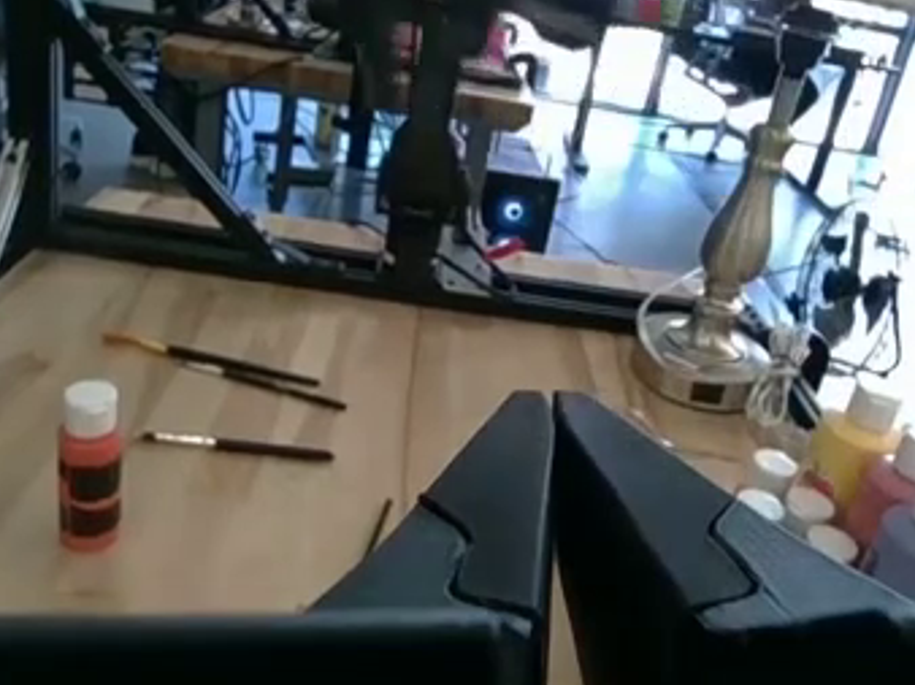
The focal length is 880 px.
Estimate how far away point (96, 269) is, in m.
0.819
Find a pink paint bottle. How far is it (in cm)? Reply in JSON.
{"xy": [900, 477], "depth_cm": 46.6}
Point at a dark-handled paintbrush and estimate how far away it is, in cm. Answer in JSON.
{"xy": [231, 445], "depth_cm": 61.6}
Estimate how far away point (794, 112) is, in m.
0.739
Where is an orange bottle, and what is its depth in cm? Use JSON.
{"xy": [93, 445], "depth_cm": 47.6}
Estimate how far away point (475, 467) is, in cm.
8.2
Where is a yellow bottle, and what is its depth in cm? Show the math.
Position in the image: (856, 437)
Edge pixels: (815, 485), (892, 394)
Span in pixels = √((892 − 815)² + (485 − 394)²) = 119 px
True span ≈ 6.9 cm
Depth = focal length × true span ÷ span in pixels = 880 × 6.9 ÷ 119 = 51.0 cm
